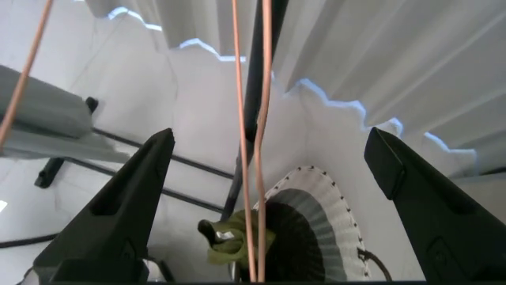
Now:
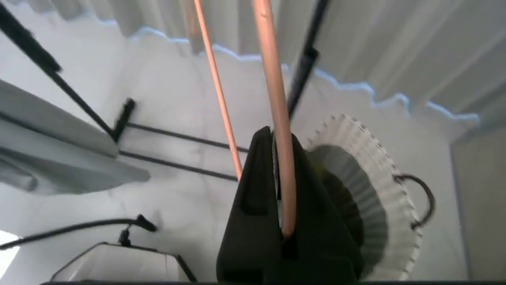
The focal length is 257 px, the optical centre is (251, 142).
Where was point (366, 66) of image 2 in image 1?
[359, 87]
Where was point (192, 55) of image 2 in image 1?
[168, 48]
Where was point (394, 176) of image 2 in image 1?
[358, 251]
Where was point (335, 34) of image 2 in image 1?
[327, 49]
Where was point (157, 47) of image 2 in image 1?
[129, 36]
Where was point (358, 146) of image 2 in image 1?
[327, 200]
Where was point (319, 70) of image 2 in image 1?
[309, 81]
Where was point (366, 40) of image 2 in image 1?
[361, 62]
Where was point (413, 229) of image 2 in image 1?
out of view
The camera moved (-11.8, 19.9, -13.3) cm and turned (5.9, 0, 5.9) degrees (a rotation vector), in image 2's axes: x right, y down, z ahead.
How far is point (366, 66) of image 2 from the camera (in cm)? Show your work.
Match in image 1: (359, 87)
Lens distortion: small
Corrected for the turn = (359, 87) rotated by (-5.9, 0, -5.9) degrees = (352, 104)
Disparity in y = 104 - 66 = 38 px
Pixels from centre = 104 - 142 = -38 px
Depth = (focal length * move down - pixels from centre * move ahead) / disparity = (257 * 19.9 - (-38) * (-13.3)) / 38 = (5114.3 - 505.4) / 38 = 4608.9 / 38 = 121.3 cm
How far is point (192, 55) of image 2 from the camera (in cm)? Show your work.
Match in image 1: (168, 48)
Lens distortion: small
Corrected for the turn = (168, 48) rotated by (-5.9, 0, -5.9) degrees = (163, 86)
Disparity in y = 86 - 55 = 31 px
Pixels from centre = 86 - 142 = -56 px
Depth = (focal length * move down - pixels from centre * move ahead) / disparity = (257 * 19.9 - (-56) * (-13.3)) / 31 = (5114.3 - 744.8) / 31 = 4369.5 / 31 = 141.0 cm
